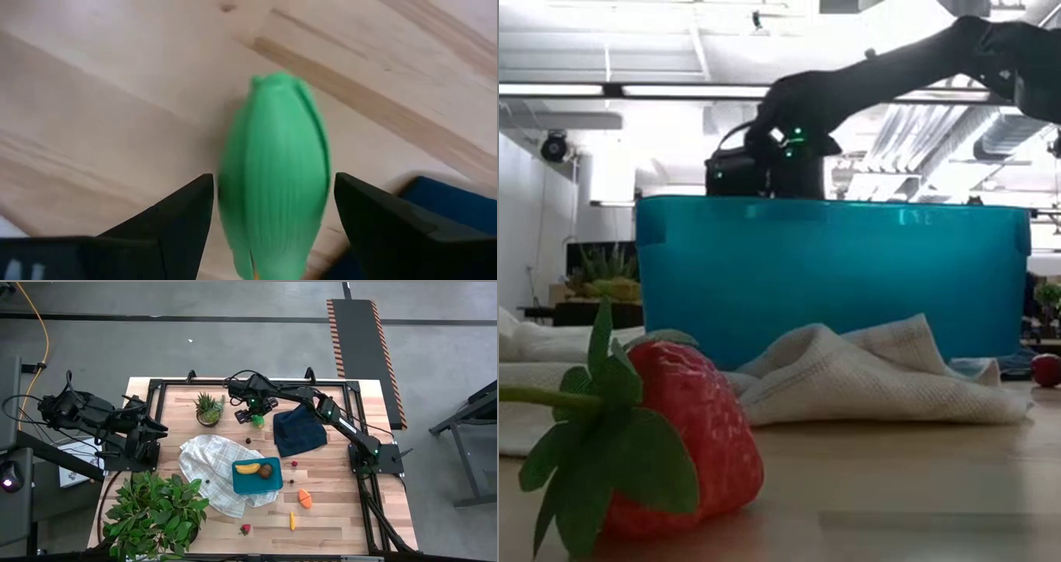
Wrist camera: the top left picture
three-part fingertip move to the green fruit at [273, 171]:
0.3 cm to the left, 1.3 cm up, 1.4 cm back
